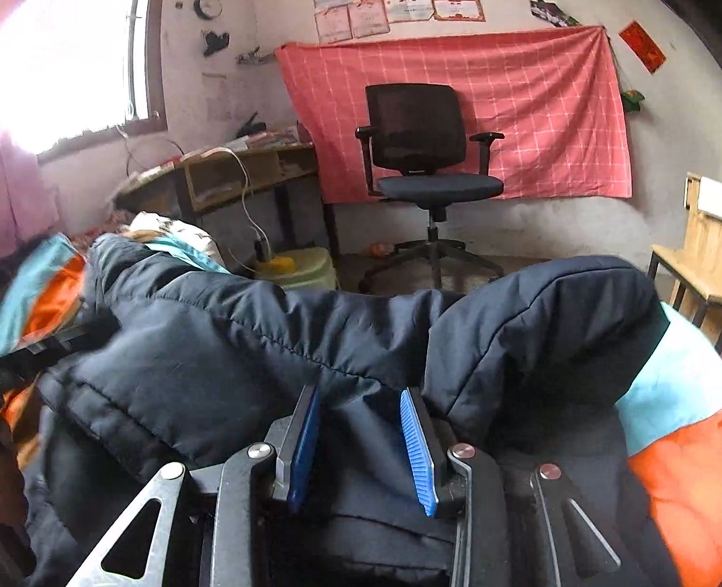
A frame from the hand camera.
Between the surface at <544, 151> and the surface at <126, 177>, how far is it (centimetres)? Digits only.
180.6
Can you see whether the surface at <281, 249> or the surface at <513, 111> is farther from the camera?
surface at <281, 249>
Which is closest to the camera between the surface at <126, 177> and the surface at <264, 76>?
surface at <126, 177>
